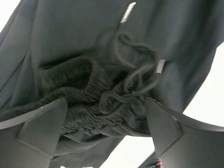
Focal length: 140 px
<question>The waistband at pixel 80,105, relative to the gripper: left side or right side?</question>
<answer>left</answer>
